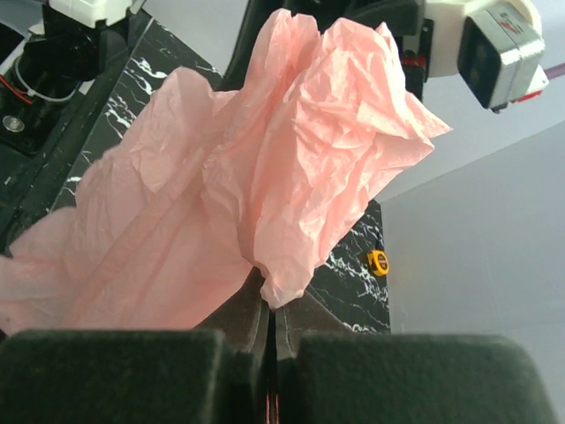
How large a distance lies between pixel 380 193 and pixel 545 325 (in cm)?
49.0

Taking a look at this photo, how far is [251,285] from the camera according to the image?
109 mm

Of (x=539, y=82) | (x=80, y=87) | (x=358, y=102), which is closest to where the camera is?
(x=358, y=102)

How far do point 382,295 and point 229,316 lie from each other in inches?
33.08

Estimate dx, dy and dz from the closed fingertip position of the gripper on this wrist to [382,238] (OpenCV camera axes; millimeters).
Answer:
(259, 48, 831)

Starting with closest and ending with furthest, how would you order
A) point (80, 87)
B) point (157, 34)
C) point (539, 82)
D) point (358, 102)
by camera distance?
point (358, 102) → point (539, 82) → point (80, 87) → point (157, 34)

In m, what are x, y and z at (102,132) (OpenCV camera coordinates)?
(-0.239, -0.105, 0.504)

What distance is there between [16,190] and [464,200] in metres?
0.85

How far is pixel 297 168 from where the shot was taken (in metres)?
0.10

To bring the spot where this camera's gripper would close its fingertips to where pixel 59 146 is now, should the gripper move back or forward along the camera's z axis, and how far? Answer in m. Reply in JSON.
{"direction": "forward", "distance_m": 0.308}

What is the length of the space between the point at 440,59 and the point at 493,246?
641 millimetres

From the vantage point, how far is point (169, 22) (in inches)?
27.75

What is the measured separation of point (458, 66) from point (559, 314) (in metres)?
0.59

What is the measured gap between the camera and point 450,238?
0.85m

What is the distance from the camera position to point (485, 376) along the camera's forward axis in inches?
1.24

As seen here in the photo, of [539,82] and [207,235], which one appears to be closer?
[207,235]

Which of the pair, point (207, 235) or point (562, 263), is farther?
point (562, 263)

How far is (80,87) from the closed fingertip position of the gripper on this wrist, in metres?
0.46

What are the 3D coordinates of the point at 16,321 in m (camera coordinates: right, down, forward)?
(-0.226, 0.093, 0.318)

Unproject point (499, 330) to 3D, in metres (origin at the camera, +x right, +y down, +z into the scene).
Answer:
(0.395, 0.216, 0.694)

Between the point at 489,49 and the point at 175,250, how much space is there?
20.1 centimetres

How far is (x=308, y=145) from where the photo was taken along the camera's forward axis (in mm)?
98

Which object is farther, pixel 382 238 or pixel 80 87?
pixel 382 238

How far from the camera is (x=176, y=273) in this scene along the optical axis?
0.15m

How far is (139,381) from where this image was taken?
0.102ft

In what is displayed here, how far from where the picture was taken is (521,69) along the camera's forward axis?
21.0 cm

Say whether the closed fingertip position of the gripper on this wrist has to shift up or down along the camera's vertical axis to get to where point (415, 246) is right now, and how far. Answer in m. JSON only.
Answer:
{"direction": "down", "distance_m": 0.062}
